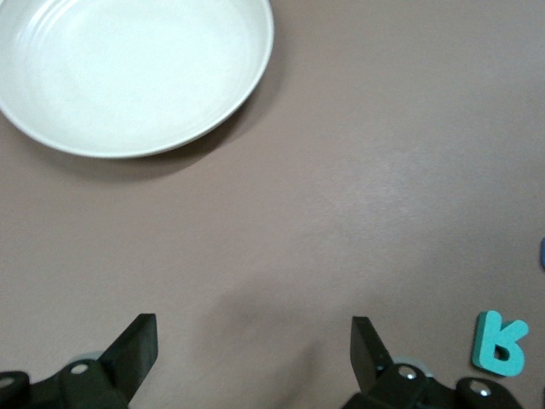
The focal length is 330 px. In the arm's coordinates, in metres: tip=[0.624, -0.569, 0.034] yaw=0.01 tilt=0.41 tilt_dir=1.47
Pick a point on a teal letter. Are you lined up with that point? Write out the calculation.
Teal letter: at (498, 354)
Where the gripper would land: (255, 330)
Gap right in the image ≈ 0.149 m
Gap up in the image ≈ -0.017 m
Image right, in the arm's axes = (cos(yaw), sin(yaw)) = (cos(0.01), sin(0.01)) = (1.000, 0.010)
Image up, in the arm's axes = (-sin(yaw), cos(yaw)) = (-0.010, 1.000)
Move = gap right × image right + gap up × image up = 0.149 × (1.000, 0.010) + (-0.017) × (-0.010, 1.000) = (0.149, -0.016) m
Target = tip + move = (0.624, -0.569) + (0.149, -0.016) = (0.773, -0.585) m
Length of the move = √(0.149² + (-0.016)²) = 0.150 m
Lined up (within 0.02 m)? 0.150 ≥ 0.02, so no
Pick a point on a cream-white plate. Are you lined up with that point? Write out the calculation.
Cream-white plate: at (106, 78)
Where the gripper would land: (255, 330)
Gap right in the image ≈ -0.111 m
Gap up in the image ≈ 0.179 m
Image right, in the arm's axes = (cos(yaw), sin(yaw)) = (cos(0.01), sin(0.01)) = (1.000, 0.010)
Image up, in the arm's axes = (-sin(yaw), cos(yaw)) = (-0.010, 1.000)
Move = gap right × image right + gap up × image up = -0.111 × (1.000, 0.010) + 0.179 × (-0.010, 1.000) = (-0.113, 0.178) m
Target = tip + move = (0.624, -0.569) + (-0.113, 0.178) = (0.511, -0.391) m
Length of the move = √((-0.113)² + 0.178²) = 0.211 m
Lined up (within 0.02 m)? 0.211 ≥ 0.02, so no
